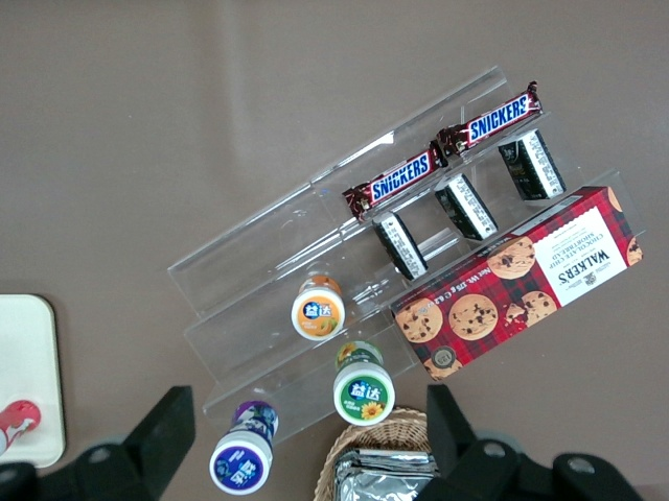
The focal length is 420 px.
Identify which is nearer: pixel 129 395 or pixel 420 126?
pixel 420 126

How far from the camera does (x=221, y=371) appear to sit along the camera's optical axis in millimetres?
597

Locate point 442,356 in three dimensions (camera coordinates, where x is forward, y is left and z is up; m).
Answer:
(0.429, -0.105, -0.113)

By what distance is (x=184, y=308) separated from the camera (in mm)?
588

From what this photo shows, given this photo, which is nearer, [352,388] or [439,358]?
[352,388]

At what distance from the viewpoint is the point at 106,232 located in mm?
572

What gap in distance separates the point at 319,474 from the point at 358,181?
0.435m

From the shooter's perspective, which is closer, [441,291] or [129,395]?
[441,291]

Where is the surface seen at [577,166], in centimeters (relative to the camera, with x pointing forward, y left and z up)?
(56.6, -32.1, 11.0)

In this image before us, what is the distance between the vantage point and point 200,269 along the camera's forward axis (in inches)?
22.78

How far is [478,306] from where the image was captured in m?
0.416

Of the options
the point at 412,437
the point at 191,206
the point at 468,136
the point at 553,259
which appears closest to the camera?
the point at 553,259

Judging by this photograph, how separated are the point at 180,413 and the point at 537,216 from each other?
410mm

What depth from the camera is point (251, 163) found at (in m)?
0.567

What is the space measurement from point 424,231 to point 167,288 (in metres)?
0.371

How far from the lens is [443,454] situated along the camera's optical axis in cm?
11.7

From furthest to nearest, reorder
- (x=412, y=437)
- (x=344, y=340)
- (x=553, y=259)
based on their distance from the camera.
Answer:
(x=412, y=437), (x=344, y=340), (x=553, y=259)

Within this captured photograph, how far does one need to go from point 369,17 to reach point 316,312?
397mm

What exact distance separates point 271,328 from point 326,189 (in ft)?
0.691

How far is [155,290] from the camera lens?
0.584 metres

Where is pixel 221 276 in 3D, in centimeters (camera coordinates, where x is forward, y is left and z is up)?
(58.2, 16.8, -4.0)

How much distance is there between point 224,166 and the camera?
566mm

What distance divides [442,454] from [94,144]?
0.601 m
